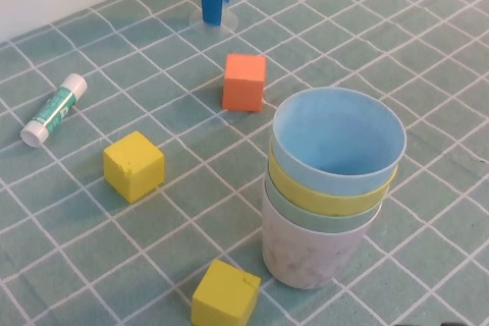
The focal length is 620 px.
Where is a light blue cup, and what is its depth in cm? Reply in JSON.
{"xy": [339, 143], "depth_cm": 39.2}
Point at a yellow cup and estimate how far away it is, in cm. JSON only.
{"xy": [323, 204], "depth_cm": 35.5}
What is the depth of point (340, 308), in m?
0.442
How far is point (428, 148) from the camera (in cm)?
54.9
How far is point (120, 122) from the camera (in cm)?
55.7
